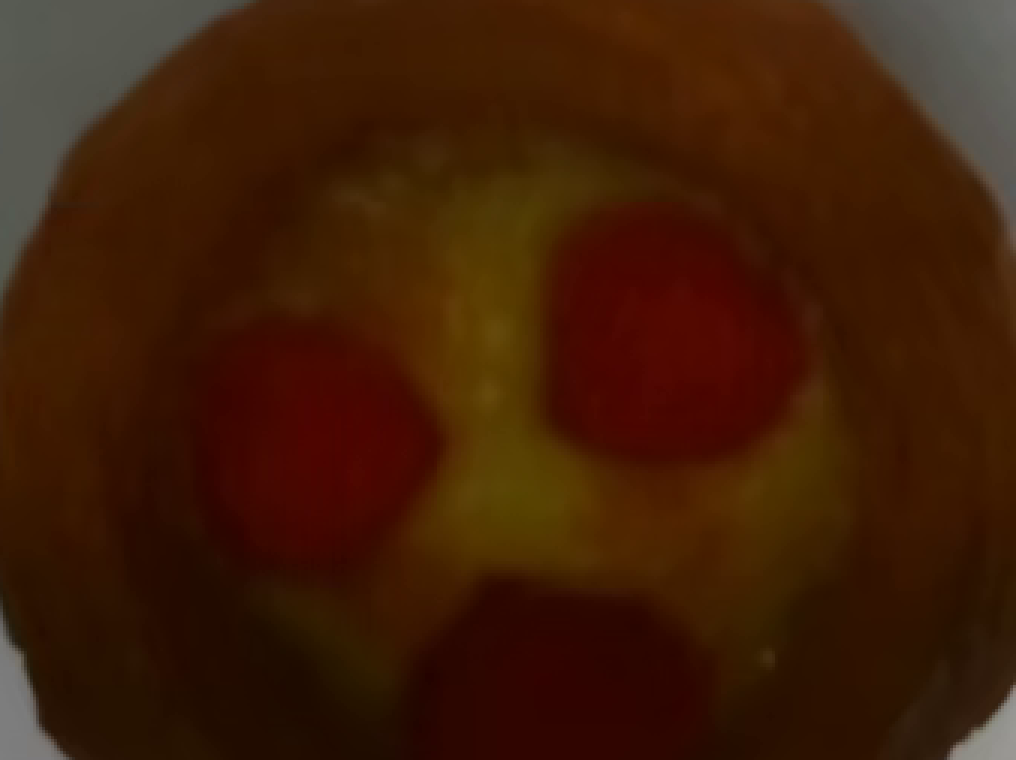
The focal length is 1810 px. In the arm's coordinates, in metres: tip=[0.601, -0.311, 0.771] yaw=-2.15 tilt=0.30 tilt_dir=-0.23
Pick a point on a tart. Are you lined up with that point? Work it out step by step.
Tart: pixel (511, 411)
Spot straight below the gripper: (500, 630)
Offset right in the image ≈ 0.001 m
Offset up in the image ≈ 0.015 m
Image right, in the arm's axes = (cos(yaw), sin(yaw)) = (cos(-2.15), sin(-2.15)) = (-0.547, -0.837)
Image up, in the arm's axes = (-sin(yaw), cos(yaw)) = (0.837, -0.547)
Move = offset right * image right + offset up * image up = 0.001 * (-0.547, -0.837) + 0.015 * (0.837, -0.547) = (0.012, -0.009) m
Goal = tip + move = (0.601, -0.311) + (0.012, -0.009) = (0.613, -0.320) m
Length of the move = sqrt(0.012^2 + (-0.009)^2) = 0.015 m
Lined up (within 0.02 m)? 0.015 < 0.02, so yes
